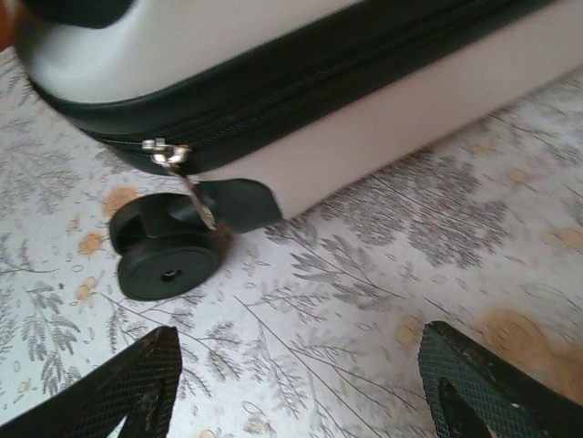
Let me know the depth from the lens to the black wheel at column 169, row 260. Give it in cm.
20 cm.
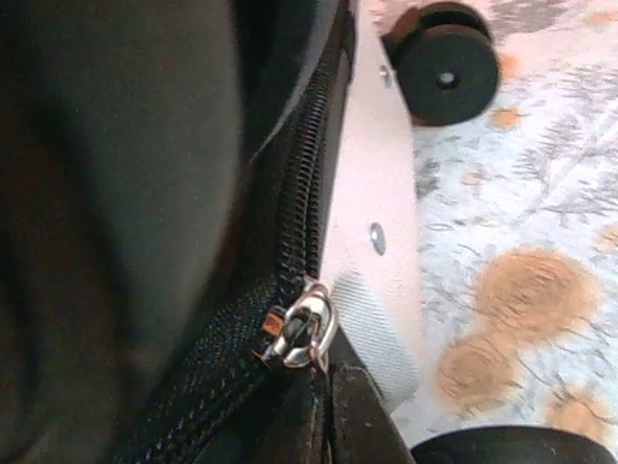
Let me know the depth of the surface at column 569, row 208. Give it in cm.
25 cm.
